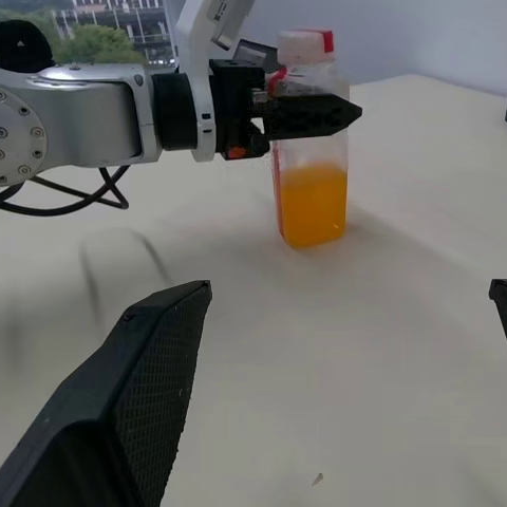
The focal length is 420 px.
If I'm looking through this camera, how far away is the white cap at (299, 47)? 26cm or so.
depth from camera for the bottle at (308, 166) I'd say 31cm.
